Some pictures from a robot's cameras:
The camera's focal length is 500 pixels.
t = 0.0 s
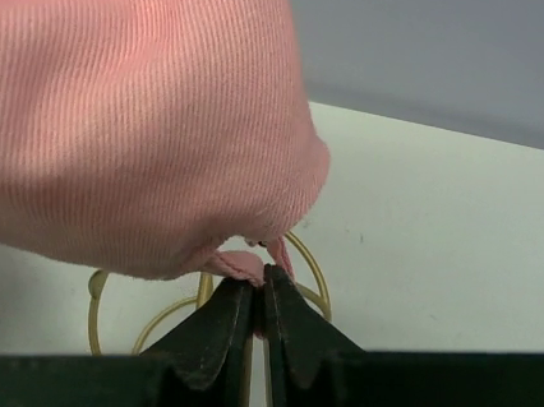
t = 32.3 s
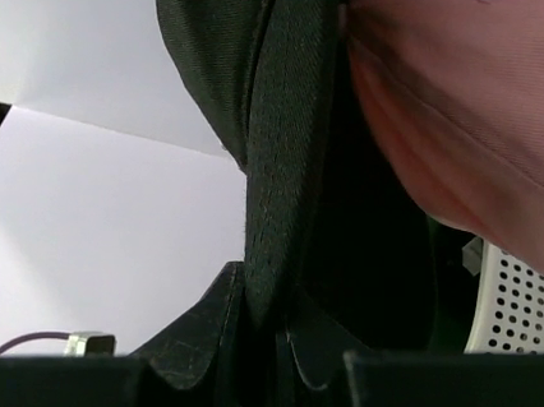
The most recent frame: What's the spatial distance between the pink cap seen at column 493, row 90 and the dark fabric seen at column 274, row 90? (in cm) Around 7.6 cm, point to point.
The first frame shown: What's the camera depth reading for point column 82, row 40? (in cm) About 10.9 cm.
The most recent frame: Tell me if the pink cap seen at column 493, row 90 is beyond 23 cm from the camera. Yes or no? No.
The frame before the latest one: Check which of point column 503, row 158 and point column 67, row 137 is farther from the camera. The farther one is point column 503, row 158.
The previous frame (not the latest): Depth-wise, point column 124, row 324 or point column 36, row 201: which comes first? Point column 36, row 201 is closer to the camera.
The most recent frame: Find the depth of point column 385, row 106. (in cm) It's 18.3 cm away.
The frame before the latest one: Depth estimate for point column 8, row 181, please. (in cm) It's about 10.6 cm away.
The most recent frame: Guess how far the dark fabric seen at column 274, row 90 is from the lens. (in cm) Its depth is about 10.7 cm.
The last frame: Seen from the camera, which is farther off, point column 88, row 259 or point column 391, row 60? Point column 88, row 259 lies farther out.
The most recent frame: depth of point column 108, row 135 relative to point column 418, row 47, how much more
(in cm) Roughly 93.1 cm.
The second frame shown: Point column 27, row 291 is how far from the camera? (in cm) Estimated at 92.2 cm.
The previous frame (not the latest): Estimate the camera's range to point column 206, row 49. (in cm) Point column 206, row 49 sits about 10.9 cm away.
